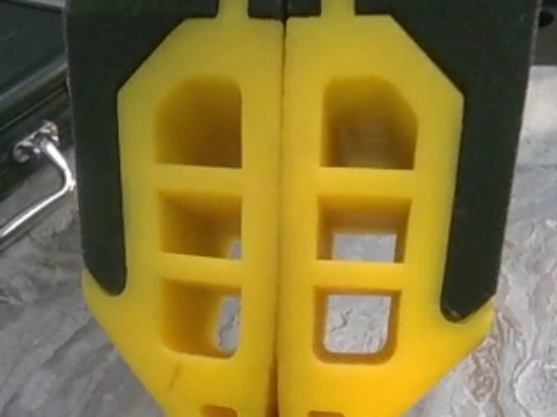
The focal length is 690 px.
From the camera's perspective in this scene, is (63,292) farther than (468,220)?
Yes

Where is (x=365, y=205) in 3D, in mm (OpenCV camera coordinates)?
(10, 0, 82)

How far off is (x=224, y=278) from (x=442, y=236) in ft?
0.09

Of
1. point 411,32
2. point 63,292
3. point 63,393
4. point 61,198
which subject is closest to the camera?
point 411,32

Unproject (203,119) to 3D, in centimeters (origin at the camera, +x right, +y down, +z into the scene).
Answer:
(-1.0, -1.1, 8.7)

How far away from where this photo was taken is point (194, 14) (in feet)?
0.26

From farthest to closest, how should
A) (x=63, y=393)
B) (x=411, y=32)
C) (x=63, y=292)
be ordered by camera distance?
(x=63, y=292) → (x=63, y=393) → (x=411, y=32)

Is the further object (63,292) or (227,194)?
(63,292)

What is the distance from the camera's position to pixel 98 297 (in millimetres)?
86

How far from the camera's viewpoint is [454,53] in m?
0.08

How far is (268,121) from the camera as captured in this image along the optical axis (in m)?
0.08

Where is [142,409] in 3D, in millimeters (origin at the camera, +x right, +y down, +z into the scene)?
(-61, 90, 297)

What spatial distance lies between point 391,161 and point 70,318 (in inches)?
11.44

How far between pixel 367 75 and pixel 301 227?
18 millimetres

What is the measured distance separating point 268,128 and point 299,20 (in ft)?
0.04

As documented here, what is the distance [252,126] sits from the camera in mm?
80

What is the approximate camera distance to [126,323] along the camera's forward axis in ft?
0.28

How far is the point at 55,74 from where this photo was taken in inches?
17.20

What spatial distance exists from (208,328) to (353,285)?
0.02 meters

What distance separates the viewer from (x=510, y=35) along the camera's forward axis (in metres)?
0.07

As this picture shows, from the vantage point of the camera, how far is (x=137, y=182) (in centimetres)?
8.3
